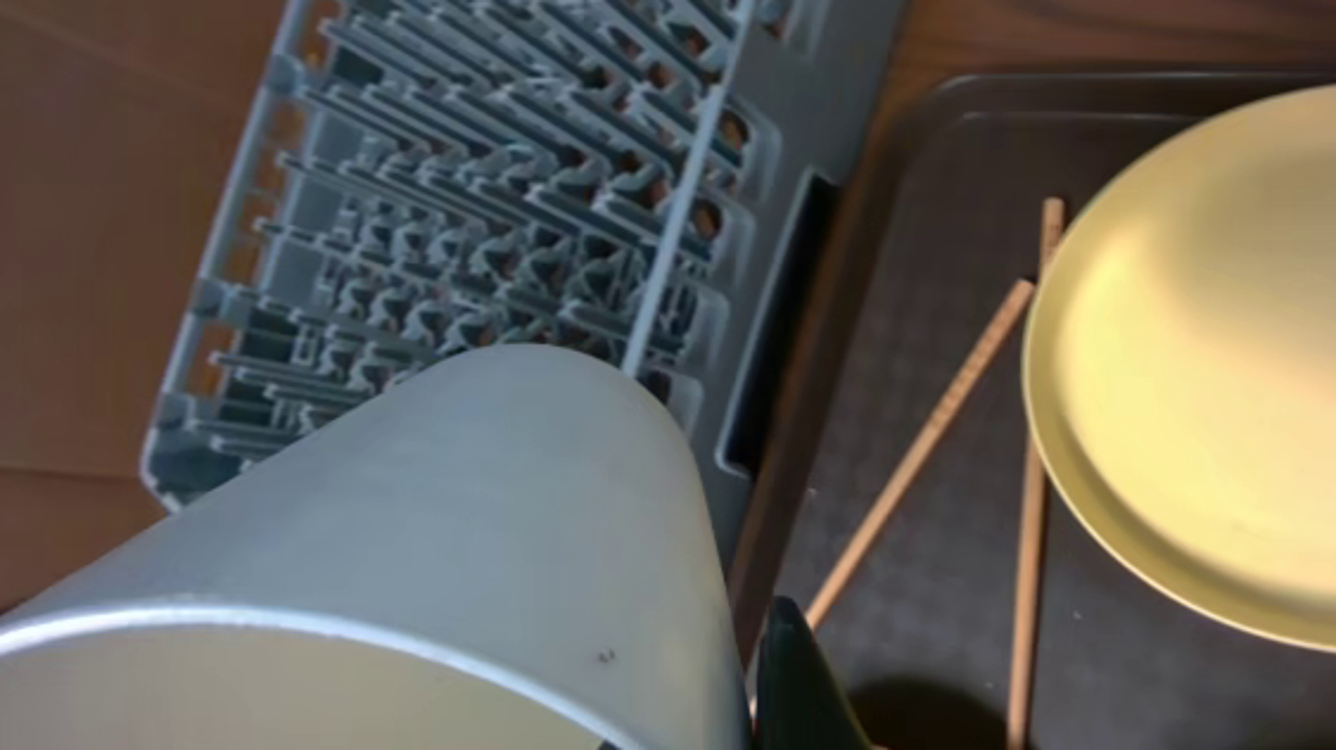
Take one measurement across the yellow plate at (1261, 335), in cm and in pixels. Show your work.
Real size ≈ 18.3 cm
Edges: (1260, 103), (1260, 632)
Apparent size = 632 − 103 = 529 px
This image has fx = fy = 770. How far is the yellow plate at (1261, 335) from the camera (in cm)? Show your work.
Depth = focal length × real size ÷ apparent size = 770 × 18.3 ÷ 529 = 26.6 cm
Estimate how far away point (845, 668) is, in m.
0.336
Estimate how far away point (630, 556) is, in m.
0.091
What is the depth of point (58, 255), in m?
0.668
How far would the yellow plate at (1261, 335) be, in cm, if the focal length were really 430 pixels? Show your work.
Depth = focal length × real size ÷ apparent size = 430 × 18.3 ÷ 529 = 14.9 cm
